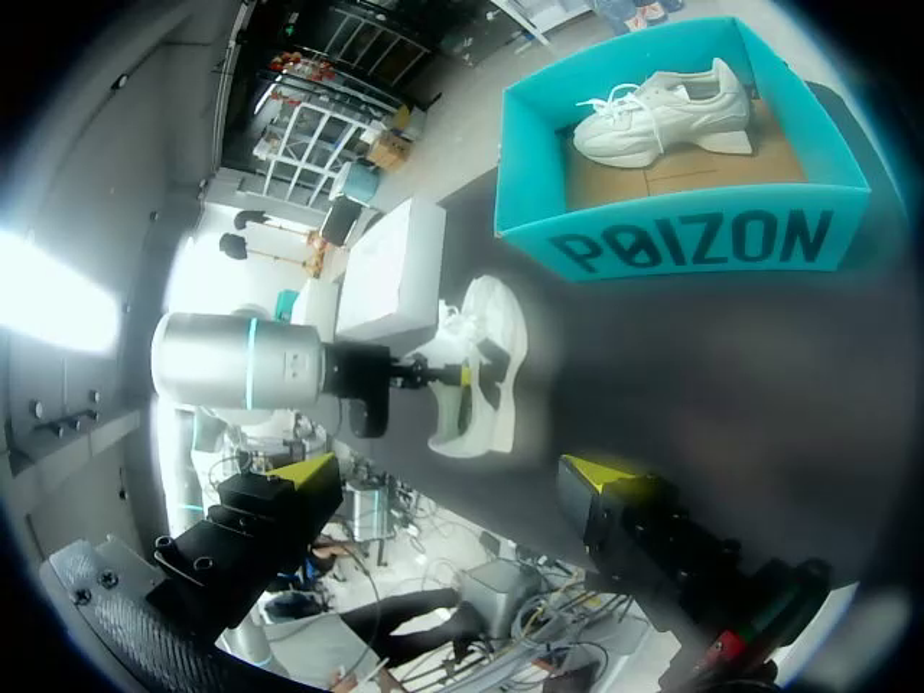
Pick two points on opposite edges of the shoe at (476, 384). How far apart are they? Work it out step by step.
Real span ≈ 23.2 cm
Edges: (463, 303), (488, 450)
Span in the image = sqrt((488 - 463)^2 + (450 - 303)^2) = 149 px
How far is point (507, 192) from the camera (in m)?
0.329
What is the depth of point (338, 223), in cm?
164.8
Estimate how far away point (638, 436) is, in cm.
30.2
